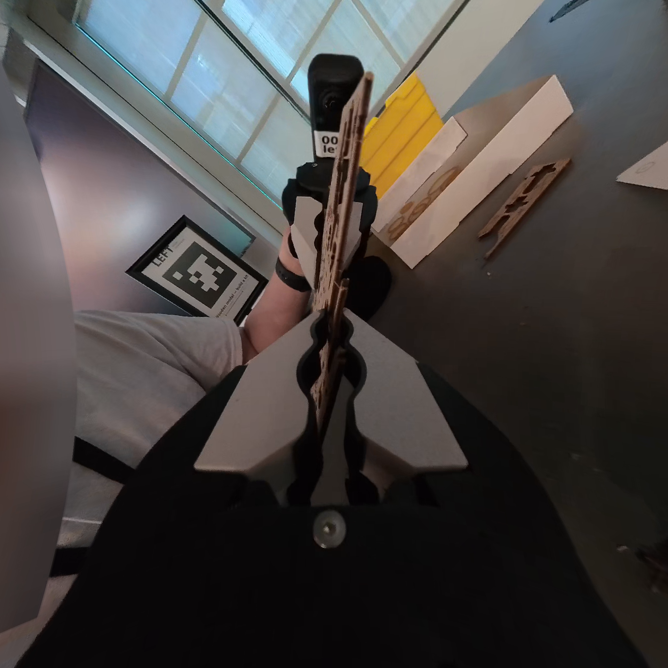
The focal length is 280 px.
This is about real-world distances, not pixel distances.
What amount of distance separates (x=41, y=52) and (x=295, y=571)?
3.214 metres

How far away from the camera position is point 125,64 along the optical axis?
219.4 centimetres

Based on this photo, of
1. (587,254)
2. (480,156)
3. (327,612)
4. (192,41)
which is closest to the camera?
(327,612)

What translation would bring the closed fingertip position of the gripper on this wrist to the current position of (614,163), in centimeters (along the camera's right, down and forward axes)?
(16.2, -8.4, 0.7)

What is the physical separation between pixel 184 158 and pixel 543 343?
307.4 cm

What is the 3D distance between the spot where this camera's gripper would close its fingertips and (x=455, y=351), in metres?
0.082

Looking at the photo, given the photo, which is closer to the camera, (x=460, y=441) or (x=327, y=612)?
(x=327, y=612)

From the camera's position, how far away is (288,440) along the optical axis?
2.75 inches

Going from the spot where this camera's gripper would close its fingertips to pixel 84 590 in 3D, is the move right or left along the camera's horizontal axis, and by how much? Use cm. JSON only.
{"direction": "left", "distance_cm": 4.0}

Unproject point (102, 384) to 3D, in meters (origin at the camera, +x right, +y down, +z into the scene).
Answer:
(-0.241, 0.053, 0.292)

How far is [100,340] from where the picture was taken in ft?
1.035

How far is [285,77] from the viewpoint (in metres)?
2.250

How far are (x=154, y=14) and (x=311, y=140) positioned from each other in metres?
1.344

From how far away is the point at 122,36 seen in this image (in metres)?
2.111

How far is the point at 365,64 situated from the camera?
2.204 metres

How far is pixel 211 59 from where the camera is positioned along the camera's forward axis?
2.190m

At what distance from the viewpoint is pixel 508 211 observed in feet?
0.688

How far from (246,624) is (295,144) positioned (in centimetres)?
302.0

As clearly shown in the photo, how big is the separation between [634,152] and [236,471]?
9.70 inches

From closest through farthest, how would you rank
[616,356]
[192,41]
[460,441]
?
1. [460,441]
2. [616,356]
3. [192,41]

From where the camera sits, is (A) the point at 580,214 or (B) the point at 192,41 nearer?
(A) the point at 580,214

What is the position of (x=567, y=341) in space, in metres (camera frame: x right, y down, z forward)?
(0.103, 0.003, 0.124)

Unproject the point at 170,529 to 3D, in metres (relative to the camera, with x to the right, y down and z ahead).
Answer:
(-0.031, 0.037, 0.054)

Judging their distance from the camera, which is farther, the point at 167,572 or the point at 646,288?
the point at 646,288

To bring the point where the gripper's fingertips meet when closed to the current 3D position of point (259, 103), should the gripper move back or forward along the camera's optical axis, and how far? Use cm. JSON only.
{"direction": "forward", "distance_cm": 218.6}

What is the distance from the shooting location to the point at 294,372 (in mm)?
92

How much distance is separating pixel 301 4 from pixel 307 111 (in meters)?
0.614
